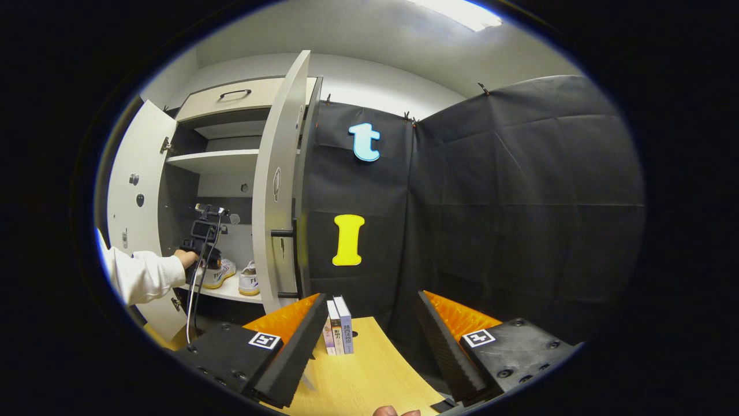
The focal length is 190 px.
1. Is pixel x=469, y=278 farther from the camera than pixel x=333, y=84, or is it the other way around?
pixel x=333, y=84
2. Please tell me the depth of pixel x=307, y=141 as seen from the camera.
432 millimetres
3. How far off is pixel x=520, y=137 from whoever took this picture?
509 millimetres
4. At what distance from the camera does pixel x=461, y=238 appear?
800 millimetres
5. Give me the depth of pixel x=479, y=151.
714 millimetres
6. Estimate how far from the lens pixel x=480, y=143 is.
707 millimetres
